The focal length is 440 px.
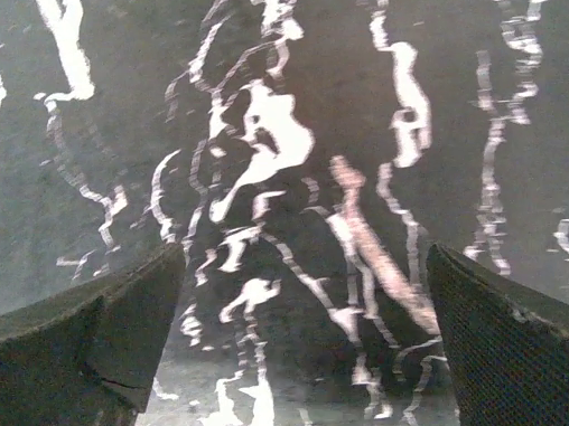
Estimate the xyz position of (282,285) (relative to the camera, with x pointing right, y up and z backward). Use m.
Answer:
(0.000, -0.027, -0.163)

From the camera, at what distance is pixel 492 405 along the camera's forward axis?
0.099 meters

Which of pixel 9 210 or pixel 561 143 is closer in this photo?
pixel 561 143

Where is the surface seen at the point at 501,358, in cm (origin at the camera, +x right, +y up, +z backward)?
(4.7, -3.2, -9.4)

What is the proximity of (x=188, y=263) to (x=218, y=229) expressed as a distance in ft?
0.055

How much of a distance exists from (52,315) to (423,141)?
0.440ft

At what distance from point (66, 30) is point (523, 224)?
0.205 metres

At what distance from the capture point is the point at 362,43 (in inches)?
6.92

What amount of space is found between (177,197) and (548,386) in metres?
0.137

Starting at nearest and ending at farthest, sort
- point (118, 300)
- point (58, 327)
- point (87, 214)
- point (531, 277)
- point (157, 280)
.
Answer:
1. point (58, 327)
2. point (118, 300)
3. point (157, 280)
4. point (531, 277)
5. point (87, 214)

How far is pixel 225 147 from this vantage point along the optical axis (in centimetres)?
17.5

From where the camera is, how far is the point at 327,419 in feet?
0.503

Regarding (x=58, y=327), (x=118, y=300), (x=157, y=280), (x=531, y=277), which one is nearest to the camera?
(x=58, y=327)

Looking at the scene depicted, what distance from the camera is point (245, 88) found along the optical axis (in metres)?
0.178

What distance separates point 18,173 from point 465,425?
18.6 centimetres

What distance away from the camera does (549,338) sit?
7.5cm

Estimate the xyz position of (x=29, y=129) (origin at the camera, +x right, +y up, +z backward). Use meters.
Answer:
(-0.106, 0.035, -0.187)

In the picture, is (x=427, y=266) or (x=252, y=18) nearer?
(x=427, y=266)

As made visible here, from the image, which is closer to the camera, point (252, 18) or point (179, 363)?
point (179, 363)

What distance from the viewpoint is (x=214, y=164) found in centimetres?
17.4

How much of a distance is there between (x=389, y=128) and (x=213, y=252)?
83 mm

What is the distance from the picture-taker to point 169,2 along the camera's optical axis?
19.0 cm

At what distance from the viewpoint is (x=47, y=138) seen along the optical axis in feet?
0.608
